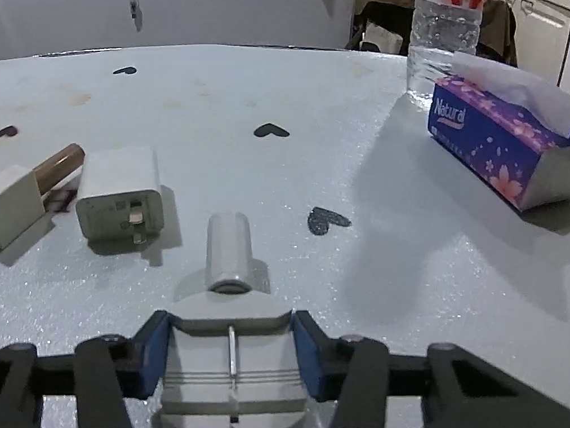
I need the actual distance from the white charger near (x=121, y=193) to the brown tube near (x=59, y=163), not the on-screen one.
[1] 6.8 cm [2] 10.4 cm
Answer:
1
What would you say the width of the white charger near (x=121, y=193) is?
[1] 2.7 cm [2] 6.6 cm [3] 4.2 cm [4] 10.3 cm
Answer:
3
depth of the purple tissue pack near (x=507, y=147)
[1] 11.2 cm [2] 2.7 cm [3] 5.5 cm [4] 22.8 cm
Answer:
4
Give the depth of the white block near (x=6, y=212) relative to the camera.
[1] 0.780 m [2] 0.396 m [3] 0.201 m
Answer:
3
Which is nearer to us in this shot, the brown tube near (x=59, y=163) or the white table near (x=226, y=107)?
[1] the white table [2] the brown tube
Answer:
2
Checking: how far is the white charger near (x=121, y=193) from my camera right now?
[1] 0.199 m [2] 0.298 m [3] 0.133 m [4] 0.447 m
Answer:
1
